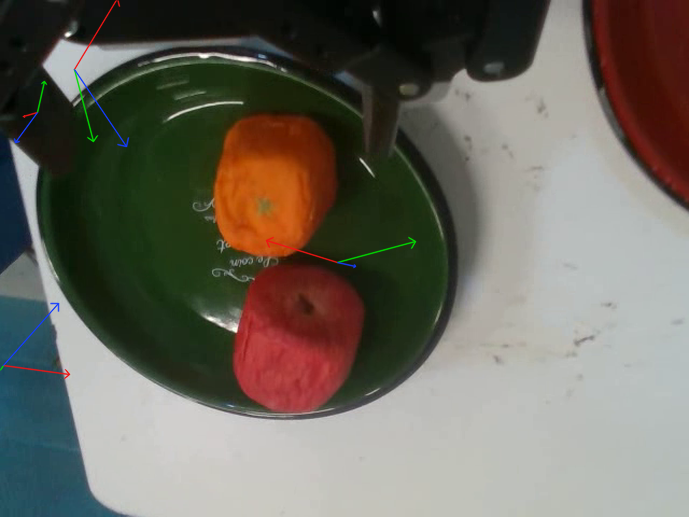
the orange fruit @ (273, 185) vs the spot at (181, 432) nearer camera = orange fruit @ (273, 185)
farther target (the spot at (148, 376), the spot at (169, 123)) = spot at (148, 376)
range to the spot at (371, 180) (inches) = 13.0
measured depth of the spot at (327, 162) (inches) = 12.2
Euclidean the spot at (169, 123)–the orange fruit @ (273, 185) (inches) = 3.2
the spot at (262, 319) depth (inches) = 12.8
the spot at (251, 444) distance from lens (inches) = 18.3
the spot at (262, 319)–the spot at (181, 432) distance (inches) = 7.5
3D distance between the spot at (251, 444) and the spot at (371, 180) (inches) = 9.2
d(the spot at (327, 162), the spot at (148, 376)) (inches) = 7.3
